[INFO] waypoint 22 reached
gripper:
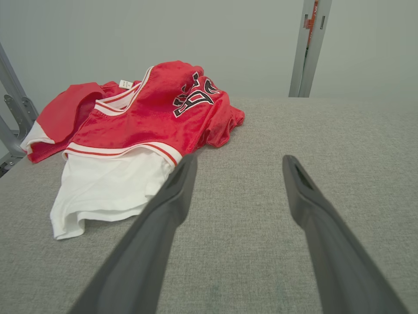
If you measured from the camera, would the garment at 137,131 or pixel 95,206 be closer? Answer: pixel 95,206
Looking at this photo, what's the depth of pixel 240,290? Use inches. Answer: roughly 6.4 in
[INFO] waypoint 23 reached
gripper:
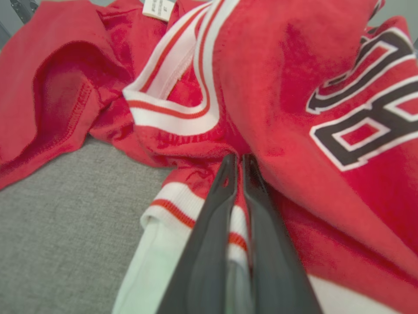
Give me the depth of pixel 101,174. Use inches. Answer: roughly 6.1 in
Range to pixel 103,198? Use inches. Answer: roughly 5.7 in
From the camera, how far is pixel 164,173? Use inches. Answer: roughly 5.7 in
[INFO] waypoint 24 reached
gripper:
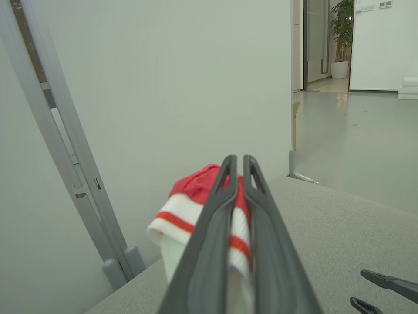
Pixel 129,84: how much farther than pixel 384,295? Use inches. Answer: roughly 11.2 in
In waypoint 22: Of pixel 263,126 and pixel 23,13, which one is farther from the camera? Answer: pixel 23,13
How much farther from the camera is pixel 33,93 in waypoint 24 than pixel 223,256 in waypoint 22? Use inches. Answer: 12.0 in
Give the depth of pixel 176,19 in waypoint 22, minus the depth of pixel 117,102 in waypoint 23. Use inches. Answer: 17.6 in
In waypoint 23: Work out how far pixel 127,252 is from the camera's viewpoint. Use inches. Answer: roughly 4.8 in
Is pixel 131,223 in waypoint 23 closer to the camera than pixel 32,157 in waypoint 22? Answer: yep
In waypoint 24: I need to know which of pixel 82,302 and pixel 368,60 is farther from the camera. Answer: pixel 368,60
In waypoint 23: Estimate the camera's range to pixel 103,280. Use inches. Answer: roughly 4.6 in
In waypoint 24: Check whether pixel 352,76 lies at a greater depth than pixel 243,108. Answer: yep
